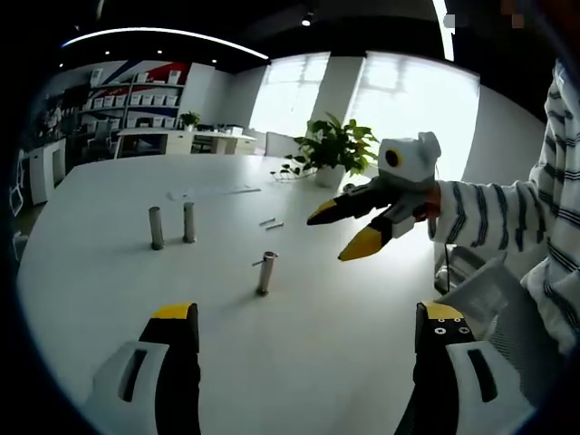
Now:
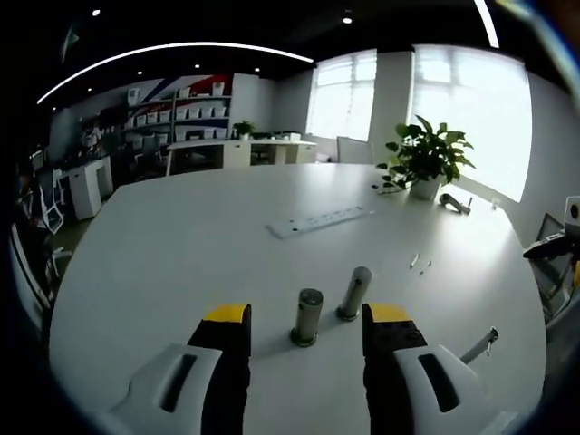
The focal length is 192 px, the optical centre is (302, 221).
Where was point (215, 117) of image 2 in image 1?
[166, 105]
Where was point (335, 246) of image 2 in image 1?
[207, 207]
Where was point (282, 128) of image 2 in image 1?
[226, 121]
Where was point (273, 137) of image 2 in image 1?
[216, 129]
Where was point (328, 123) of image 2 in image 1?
[271, 119]
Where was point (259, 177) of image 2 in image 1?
[181, 163]
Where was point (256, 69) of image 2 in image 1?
[214, 60]
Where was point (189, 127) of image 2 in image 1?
[141, 114]
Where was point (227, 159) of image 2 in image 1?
[170, 149]
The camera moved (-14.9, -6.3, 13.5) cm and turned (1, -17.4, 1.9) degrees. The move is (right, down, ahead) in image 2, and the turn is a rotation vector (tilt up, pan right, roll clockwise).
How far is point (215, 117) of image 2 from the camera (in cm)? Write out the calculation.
Same point in image 1: (166, 105)
Lens distortion: too large to triangulate
Depth by eye ~ 398.3 cm
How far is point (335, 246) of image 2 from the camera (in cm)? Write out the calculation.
Same point in image 1: (207, 207)
Lens distortion: too large to triangulate
Depth by eye ~ 32.1 cm
